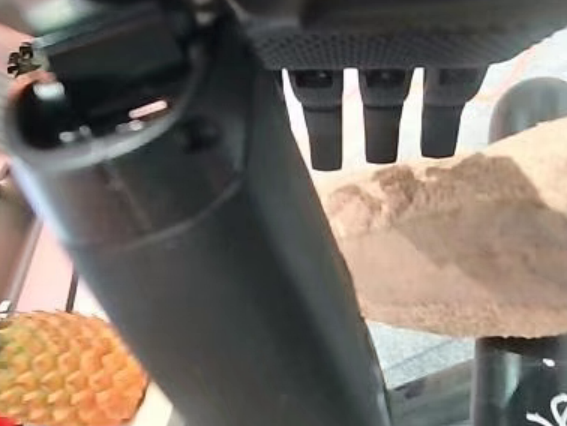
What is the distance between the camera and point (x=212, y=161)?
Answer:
6.2 centimetres.
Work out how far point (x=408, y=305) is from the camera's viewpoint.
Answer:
18.7 centimetres.
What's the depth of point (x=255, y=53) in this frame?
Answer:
6.8 centimetres.
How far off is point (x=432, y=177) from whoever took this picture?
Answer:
17.5 centimetres.
